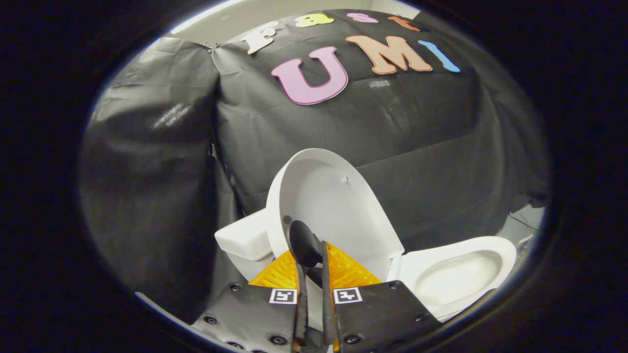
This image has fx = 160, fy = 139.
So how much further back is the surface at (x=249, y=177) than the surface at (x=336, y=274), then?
Looks like 56.4 cm.

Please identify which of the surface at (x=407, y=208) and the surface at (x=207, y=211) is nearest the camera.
the surface at (x=207, y=211)

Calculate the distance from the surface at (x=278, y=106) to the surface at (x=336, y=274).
68.2 cm or so.

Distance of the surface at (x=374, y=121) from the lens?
Its depth is about 52.4 cm.

